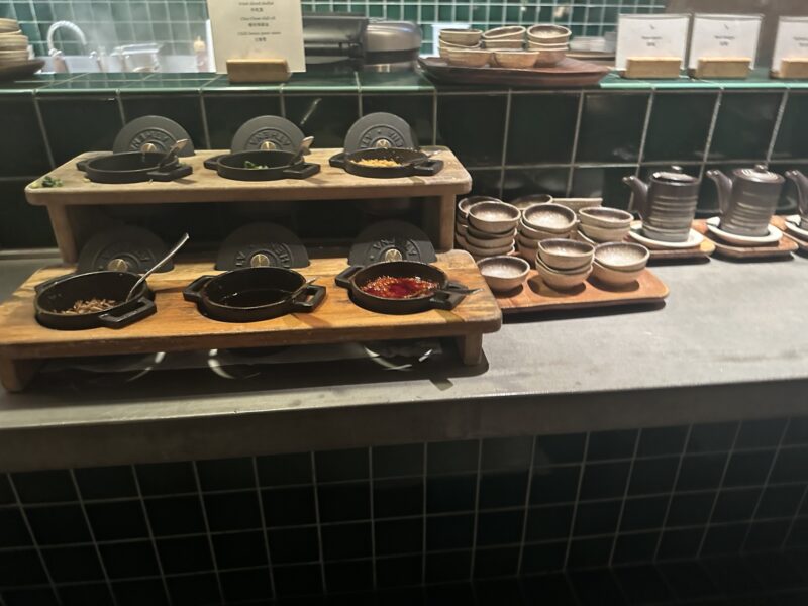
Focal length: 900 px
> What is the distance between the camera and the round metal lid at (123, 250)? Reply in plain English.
The round metal lid at (123, 250) sits 53.2 inches from the camera.
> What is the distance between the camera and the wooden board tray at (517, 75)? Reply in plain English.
The wooden board tray at (517, 75) sits 58.8 inches from the camera.
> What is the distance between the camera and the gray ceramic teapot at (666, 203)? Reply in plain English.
The gray ceramic teapot at (666, 203) sits 60.2 inches from the camera.
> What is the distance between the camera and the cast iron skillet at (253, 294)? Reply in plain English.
The cast iron skillet at (253, 294) sits 51.4 inches from the camera.
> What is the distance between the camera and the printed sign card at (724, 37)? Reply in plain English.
The printed sign card at (724, 37) sits 63.7 inches from the camera.
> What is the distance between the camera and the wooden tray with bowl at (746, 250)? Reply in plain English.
The wooden tray with bowl at (746, 250) sits 61.5 inches from the camera.
